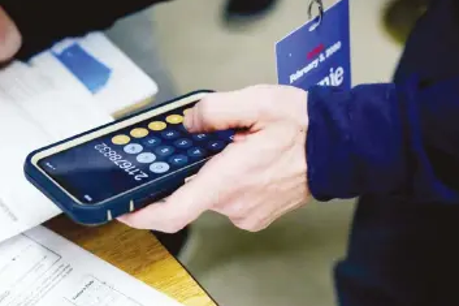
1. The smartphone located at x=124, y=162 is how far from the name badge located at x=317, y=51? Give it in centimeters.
Straight line: 16.3 cm.
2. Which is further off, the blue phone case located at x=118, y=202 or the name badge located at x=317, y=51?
The name badge is deeper.
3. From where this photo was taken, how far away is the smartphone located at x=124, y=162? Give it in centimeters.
Roughly 65.2 cm from the viewpoint.
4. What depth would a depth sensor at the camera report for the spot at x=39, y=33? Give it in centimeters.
The spot at x=39, y=33 sits about 82.1 cm away.
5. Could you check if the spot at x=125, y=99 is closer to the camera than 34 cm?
nope
